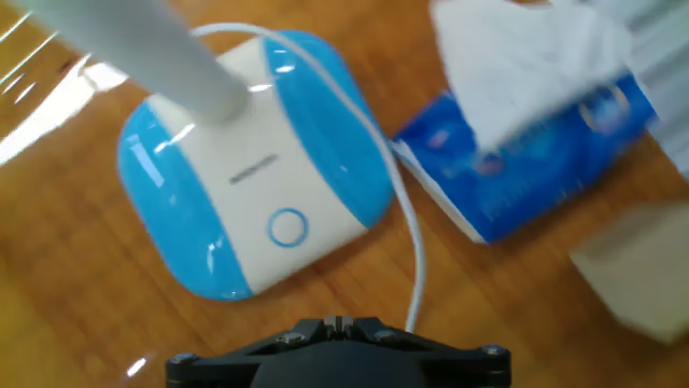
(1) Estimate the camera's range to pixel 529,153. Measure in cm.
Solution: 29.1
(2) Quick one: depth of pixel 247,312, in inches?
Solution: 13.7
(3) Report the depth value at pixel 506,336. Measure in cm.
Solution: 34.3
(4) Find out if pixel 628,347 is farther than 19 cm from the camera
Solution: yes
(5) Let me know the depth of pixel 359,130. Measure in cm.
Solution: 33.1
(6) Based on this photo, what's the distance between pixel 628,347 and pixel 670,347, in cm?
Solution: 2.9
